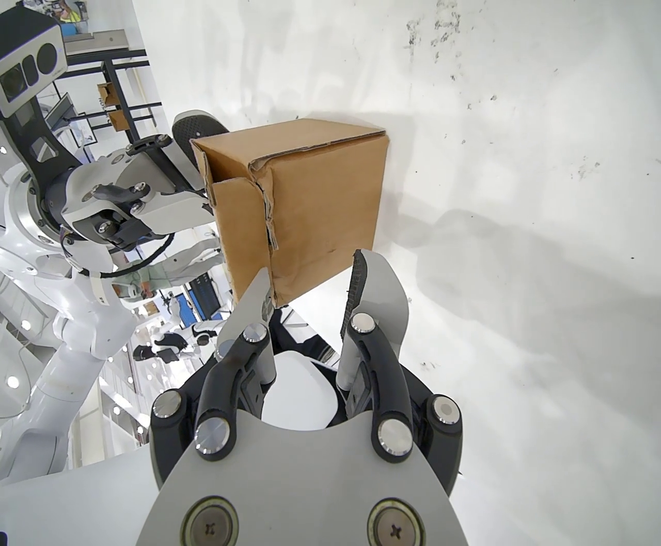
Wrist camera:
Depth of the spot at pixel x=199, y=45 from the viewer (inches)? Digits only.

10.1

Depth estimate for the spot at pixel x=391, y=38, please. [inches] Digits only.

4.1

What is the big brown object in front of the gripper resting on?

The cardboard box is resting on a white surface.

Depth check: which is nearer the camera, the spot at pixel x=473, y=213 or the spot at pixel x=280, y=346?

spot at pixel x=473, y=213

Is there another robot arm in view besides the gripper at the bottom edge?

Yes, another robot arm with its own gripper is visible on the left.

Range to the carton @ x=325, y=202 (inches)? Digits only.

5.0

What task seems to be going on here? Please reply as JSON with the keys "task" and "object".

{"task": "handling a box with robot grippers", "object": "cardboard box"}

